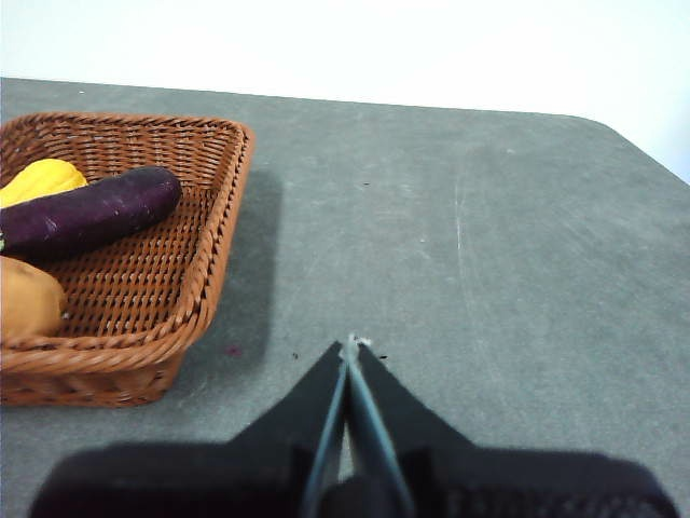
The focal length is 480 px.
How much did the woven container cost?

I can't tell its price from a photo.

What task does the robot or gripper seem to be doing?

It seems to be set up for picking up or placing produce on a tabletop, though nothing is clearly being held right now.

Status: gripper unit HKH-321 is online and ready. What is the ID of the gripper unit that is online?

The gripper unit's ID is HKH-321.

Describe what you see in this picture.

A brown woven basket holding a dark purple eggplant, a yellow item and a tan rounded item sits at the left of a grey tabletop, with a dark gripper at the bottom edge.

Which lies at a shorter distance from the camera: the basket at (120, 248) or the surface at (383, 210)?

The basket at (120, 248).

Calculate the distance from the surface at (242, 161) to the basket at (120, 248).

10.6 cm.

